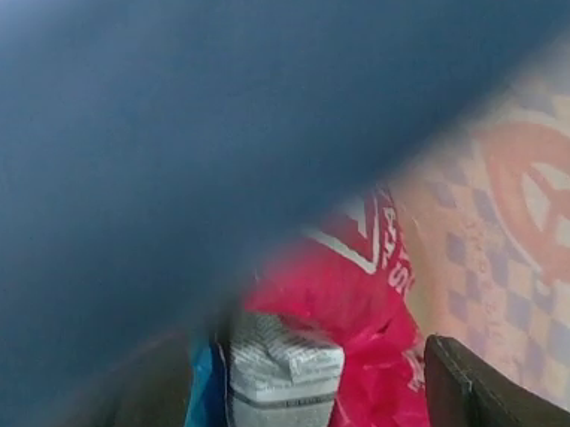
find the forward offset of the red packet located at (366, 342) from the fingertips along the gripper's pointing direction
3.7 cm
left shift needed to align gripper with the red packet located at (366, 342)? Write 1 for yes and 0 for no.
0
